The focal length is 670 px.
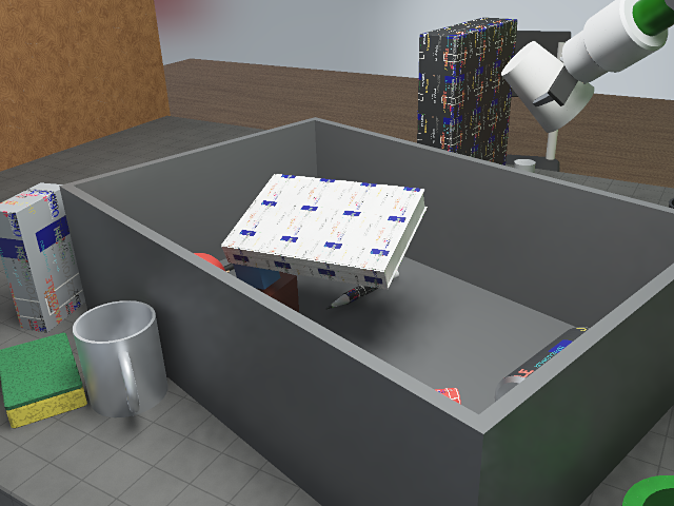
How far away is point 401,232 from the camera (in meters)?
0.694

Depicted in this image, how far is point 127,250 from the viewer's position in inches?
27.09

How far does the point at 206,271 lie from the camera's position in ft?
1.881

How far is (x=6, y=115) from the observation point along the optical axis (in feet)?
4.460

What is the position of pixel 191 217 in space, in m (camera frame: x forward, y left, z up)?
(0.907, 0.198, 0.048)

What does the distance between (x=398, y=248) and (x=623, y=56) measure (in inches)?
12.69

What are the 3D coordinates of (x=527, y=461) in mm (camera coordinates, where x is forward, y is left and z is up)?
(439, -125, -137)

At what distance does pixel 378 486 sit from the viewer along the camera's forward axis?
481mm

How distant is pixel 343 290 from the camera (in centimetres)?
87.5

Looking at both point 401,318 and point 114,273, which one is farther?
point 401,318

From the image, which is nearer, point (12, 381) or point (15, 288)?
point (12, 381)

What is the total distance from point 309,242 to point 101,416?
0.273 meters

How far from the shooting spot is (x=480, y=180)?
2.666ft

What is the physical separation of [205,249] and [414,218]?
34.5 cm

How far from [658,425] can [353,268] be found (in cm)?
32.6

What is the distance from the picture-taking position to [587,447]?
51.4 centimetres

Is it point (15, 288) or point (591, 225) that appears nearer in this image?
point (591, 225)
